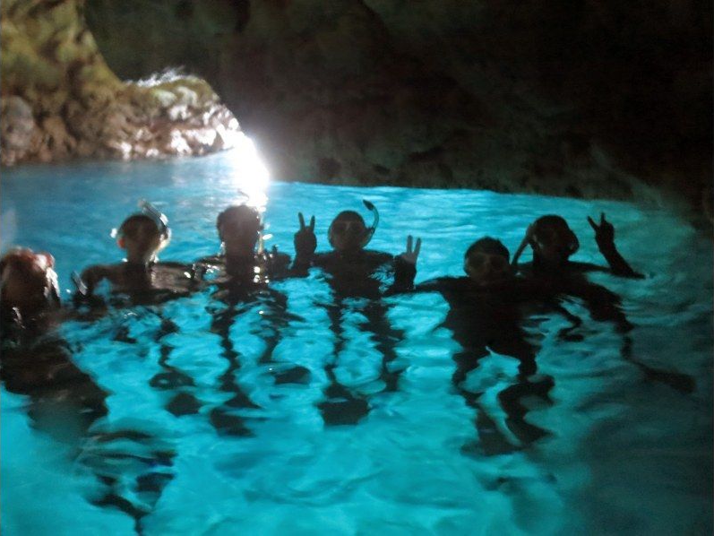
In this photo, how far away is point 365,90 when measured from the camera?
4688 mm

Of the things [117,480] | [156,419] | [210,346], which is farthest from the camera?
[210,346]

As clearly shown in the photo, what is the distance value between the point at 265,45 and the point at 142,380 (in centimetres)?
262

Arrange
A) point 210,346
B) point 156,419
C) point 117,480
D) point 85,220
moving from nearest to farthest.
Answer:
point 117,480
point 156,419
point 210,346
point 85,220

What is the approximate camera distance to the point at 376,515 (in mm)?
2707

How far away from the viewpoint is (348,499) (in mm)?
2816

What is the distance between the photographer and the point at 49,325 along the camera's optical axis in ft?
14.4

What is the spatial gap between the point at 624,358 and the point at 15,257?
4.03m

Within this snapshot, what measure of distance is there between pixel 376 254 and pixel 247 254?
111 centimetres

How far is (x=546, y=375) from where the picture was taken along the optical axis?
12.5 feet

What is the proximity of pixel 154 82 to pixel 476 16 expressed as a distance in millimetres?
2907

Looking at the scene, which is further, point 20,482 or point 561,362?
point 561,362

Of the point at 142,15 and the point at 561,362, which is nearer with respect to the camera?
the point at 561,362

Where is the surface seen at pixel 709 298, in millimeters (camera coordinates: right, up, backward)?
(2769, -235, -4877)

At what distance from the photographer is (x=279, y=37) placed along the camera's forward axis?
4.60 meters

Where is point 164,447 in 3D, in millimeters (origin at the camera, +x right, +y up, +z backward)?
(-991, -924, -3197)

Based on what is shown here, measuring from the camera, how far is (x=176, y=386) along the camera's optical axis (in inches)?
151

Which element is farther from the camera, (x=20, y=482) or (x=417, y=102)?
(x=417, y=102)

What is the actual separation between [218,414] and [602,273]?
12.2 ft

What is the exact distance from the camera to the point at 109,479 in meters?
2.94

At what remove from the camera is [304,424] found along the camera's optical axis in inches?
133

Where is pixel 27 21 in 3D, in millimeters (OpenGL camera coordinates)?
(-7382, 5527, -13909)

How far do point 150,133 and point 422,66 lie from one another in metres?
13.8
